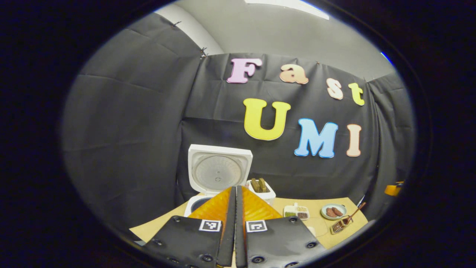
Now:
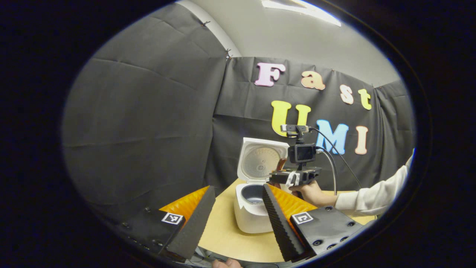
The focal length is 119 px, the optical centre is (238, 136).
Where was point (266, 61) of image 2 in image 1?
[241, 57]
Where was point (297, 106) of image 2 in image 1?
[274, 104]
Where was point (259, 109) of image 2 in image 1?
[230, 110]
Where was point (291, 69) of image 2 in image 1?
[269, 63]
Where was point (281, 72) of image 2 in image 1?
[257, 67]
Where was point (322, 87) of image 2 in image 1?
[305, 81]
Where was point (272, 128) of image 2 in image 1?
[244, 130]
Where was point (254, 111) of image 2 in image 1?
[224, 112]
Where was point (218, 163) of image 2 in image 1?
hidden
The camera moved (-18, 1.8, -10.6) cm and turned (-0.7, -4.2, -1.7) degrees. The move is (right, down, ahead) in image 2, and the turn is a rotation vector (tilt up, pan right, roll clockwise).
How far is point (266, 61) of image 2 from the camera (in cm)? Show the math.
Match in image 1: (241, 57)
Lens distortion: too large to triangulate
Estimated depth ≈ 105.9 cm
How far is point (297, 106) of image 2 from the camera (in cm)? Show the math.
Match in image 1: (274, 104)
Lens distortion: too large to triangulate
Estimated depth ≈ 93.9 cm
